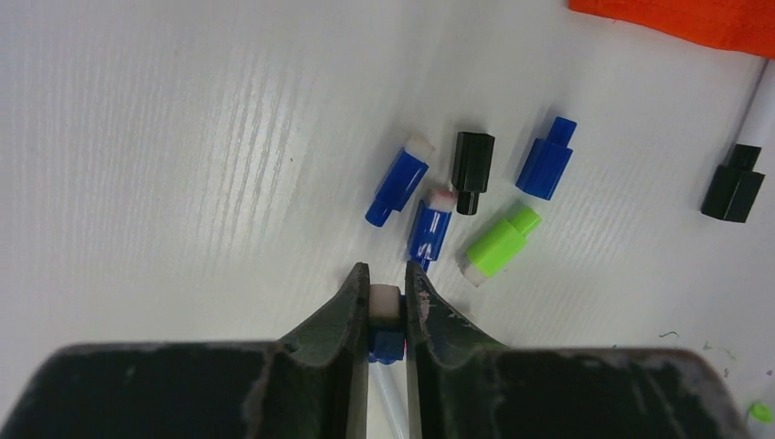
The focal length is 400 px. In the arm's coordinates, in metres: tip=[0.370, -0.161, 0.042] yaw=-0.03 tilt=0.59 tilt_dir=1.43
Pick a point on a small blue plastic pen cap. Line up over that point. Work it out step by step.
Small blue plastic pen cap: pixel (386, 315)
Where the gripper would land: (384, 242)
Offset right in the image: about -0.003 m
Offset up in the image: about 0.000 m
Image right, in the arm's axes = (cos(yaw), sin(yaw)) = (cos(-0.03), sin(-0.03)) = (1.000, -0.030)
Image up, in the arm's axes = (-sin(yaw), cos(yaw)) = (0.030, 1.000)
Move = offset right * image right + offset up * image up = -0.003 * (1.000, -0.030) + 0.000 * (0.030, 1.000) = (-0.003, 0.000) m
Goal = tip + move = (0.370, -0.161) + (-0.003, 0.000) = (0.367, -0.161) m
Length of the move = sqrt((-0.003)^2 + 0.000^2) = 0.003 m
Lined up before the move (within 0.02 m)? 0.003 < 0.02, so yes
